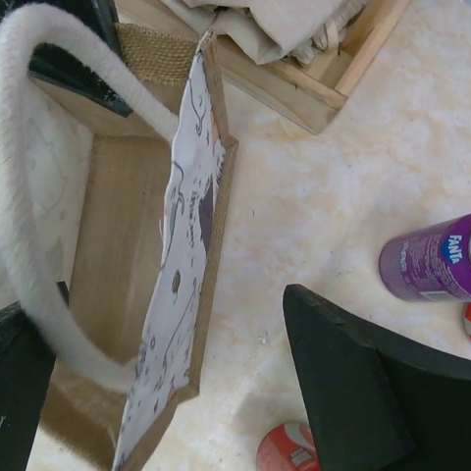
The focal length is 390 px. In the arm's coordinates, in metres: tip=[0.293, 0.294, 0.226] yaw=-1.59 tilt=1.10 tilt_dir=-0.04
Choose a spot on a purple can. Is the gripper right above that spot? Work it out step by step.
Purple can: pixel (441, 260)
Where the gripper would land: (173, 299)
Error right in the image ≈ 0.195 m
Error up in the image ≈ 0.034 m
Image right, in the arm's axes = (cos(yaw), sin(yaw)) = (cos(-1.59), sin(-1.59)) = (-0.019, -1.000)
Image up, in the arm's axes = (-sin(yaw), cos(yaw)) = (1.000, -0.019)
Move = error right × image right + error up × image up = 0.195 × (-0.019, -1.000) + 0.034 × (1.000, -0.019) = (0.030, -0.196) m
Target = tip + move = (0.293, 0.294) + (0.030, -0.196) = (0.323, 0.098) m
Length of the move = √(0.030² + (-0.196)²) = 0.198 m
Lined up (within 0.02 m)? 0.198 ≥ 0.02, so no
